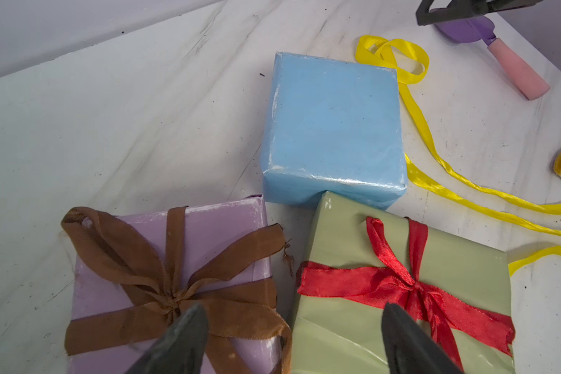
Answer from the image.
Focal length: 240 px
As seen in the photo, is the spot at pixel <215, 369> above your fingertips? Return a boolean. False.
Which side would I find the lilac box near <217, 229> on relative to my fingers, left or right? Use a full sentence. Relative to the gripper, the lilac box near <217, 229> is on the left.
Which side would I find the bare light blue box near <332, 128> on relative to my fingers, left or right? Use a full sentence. Relative to the gripper, the bare light blue box near <332, 128> is on the right.
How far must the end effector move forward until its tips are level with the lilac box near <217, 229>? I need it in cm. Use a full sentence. The forward offset of the lilac box near <217, 229> from the gripper's fingertips along the approach axis is 8.8 centimetres.
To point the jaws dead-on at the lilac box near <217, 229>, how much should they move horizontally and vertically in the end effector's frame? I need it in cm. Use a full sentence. Aligning the claw with the lilac box near <217, 229> in the gripper's frame takes 6.3 centimetres left and 2.7 centimetres down.
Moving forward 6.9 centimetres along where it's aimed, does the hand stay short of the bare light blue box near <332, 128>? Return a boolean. True
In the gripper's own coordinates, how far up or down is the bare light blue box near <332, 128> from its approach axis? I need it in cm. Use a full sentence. The gripper's vertical error to the bare light blue box near <332, 128>, expressed in its own frame, is 2.6 centimetres up.
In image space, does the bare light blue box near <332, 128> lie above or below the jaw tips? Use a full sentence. In the image, the bare light blue box near <332, 128> is above the jaw tips.
